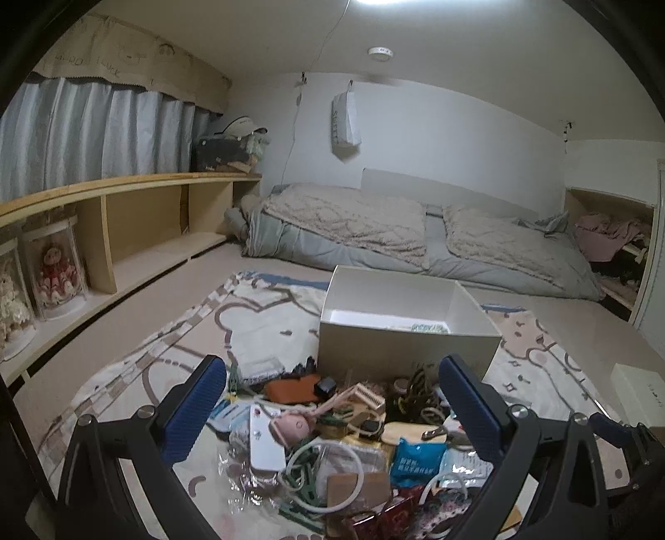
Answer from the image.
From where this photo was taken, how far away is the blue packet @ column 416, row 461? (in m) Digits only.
0.227
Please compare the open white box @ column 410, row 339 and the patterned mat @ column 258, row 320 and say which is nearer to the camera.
open white box
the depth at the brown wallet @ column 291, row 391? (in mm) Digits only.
320
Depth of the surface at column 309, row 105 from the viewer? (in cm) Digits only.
114.1
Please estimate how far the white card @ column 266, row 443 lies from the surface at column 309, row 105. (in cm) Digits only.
146.6
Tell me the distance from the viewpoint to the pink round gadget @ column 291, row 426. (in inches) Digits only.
10.0
